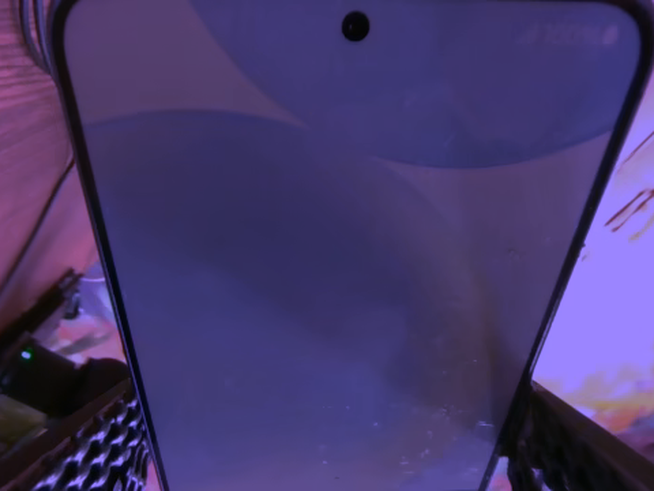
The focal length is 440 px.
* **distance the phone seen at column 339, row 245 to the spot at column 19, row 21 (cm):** 28.3
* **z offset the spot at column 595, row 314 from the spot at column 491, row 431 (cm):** 101.8
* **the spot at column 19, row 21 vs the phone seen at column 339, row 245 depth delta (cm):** 17.8
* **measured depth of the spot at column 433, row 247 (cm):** 6.9
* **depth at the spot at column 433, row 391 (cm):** 8.4
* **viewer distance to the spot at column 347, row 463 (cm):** 9.5
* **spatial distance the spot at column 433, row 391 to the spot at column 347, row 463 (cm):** 2.7
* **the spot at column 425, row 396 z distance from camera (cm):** 8.4
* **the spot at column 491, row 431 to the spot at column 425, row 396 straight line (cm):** 1.7
